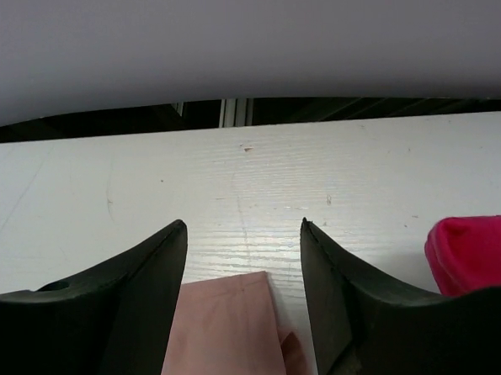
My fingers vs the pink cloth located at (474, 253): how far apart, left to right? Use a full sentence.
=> I need to move sideways to line up with the pink cloth located at (474, 253), and the move is 8.8 centimetres right.
